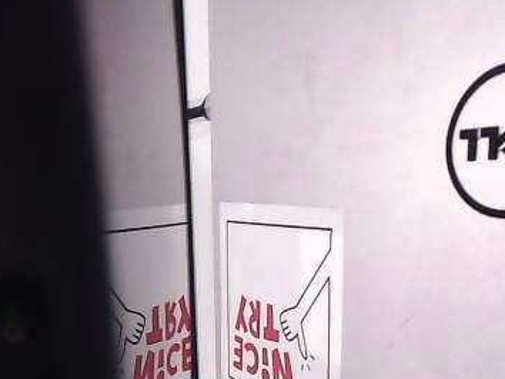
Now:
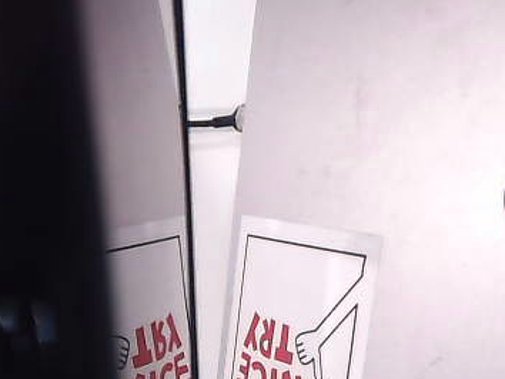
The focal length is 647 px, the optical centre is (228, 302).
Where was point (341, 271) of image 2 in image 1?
[312, 246]
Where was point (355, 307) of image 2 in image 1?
[328, 279]
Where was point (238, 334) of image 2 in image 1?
[229, 318]
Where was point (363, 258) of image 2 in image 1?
[329, 232]
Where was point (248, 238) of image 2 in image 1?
[228, 224]
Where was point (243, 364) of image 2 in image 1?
[236, 346]
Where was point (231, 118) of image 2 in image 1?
[201, 109]
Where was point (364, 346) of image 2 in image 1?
[340, 317]
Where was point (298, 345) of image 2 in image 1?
[283, 323]
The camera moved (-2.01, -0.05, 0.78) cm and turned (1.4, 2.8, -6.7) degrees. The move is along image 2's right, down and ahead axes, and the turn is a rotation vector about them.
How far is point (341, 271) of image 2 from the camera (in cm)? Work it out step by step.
Same point in image 1: (312, 246)
Lens distortion: small
Corrected for the turn = (312, 246) rotated by (-1.4, -2.8, 6.7) degrees = (285, 270)
Disparity in x = 285 - 341 = -56 px
Pixels from centre = 285 - 228 = 57 px
Depth = (focal length * move right - pixels from centre * move ahead) / disparity = (647 * (-2.01) - 57 * 0.78) / (-56) = (-1300.47 - 44.46) / (-56) = -1344.93 / (-56) = 24.0 cm
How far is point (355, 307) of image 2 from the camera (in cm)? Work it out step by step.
Same point in image 1: (328, 279)
Lens distortion: small
Corrected for the turn = (328, 279) rotated by (-1.4, -2.8, 6.7) degrees = (297, 305)
Disparity in x = 297 - 355 = -58 px
Pixels from centre = 297 - 228 = 69 px
Depth = (focal length * move right - pixels from centre * move ahead) / disparity = (647 * (-2.01) - 69 * 0.78) / (-58) = (-1300.47 - 53.82) / (-58) = -1354.29 / (-58) = 23.3 cm
